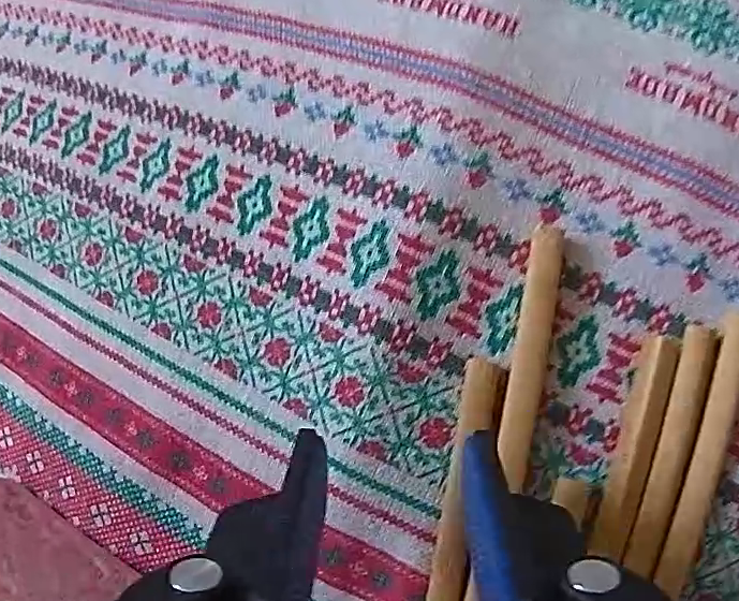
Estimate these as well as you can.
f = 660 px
- Of the two, the spot at (511,576) and the spot at (417,341), which one is farther back? Tell me briefly.
- The farther one is the spot at (417,341).
- Tell me the distance from the viewpoint to the spot at (563,289). Give it in centimetres. Tell me briefly.
- 15.1 cm or so.
- What's the distance from my viewpoint to the spot at (208,398) in centimetres? Tell me briefly.
- Its depth is about 16.9 cm.
- Quick sanity check: the spot at (269,347) more than 7 cm out from the camera?
- Yes.
- Please tell me the depth of the spot at (520,287) as seen from the camera. Give it in centimetres. Tell me briefly.
- Maybe 15.5 cm.
- is the spot at (402,334) further away than 24 cm from cam
- No.
